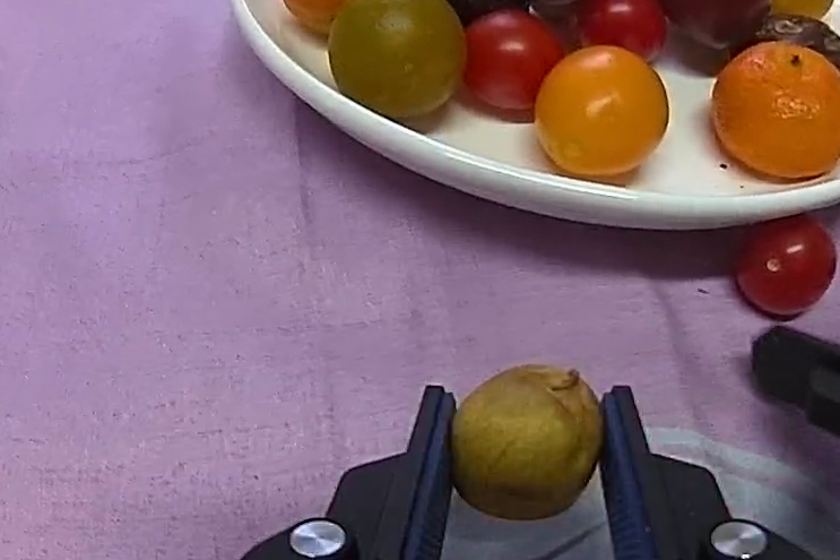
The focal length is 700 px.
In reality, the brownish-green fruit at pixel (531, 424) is 2.4 centimetres wide.
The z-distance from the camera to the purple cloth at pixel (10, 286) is 15.0 centimetres.
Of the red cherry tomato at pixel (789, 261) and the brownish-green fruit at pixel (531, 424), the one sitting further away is the red cherry tomato.
